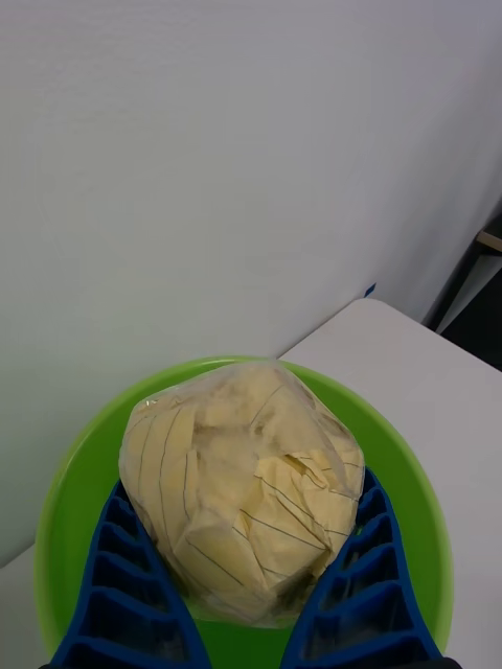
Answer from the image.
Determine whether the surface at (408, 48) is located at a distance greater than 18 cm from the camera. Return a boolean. true
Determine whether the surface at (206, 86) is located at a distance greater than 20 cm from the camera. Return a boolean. true
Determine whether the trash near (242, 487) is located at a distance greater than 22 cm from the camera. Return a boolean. false
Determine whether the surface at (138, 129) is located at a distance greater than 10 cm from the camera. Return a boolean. true
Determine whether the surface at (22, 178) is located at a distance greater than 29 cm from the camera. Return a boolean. false
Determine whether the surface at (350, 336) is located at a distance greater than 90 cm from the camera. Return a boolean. false
